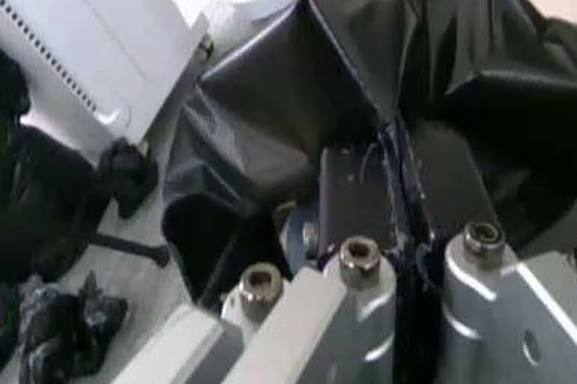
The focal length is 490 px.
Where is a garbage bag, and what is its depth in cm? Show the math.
Location: (68, 330)
Opposite edges: (20, 337), (112, 337)
Size in the image = 112 − 20 = 92 px
Physical size ≈ 15.3 cm
Depth = focal length × physical size ÷ size in the image = 490 × 15.3 ÷ 92 = 81.5 cm
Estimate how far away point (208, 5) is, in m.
1.54
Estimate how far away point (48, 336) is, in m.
0.83
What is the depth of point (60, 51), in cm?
101.4
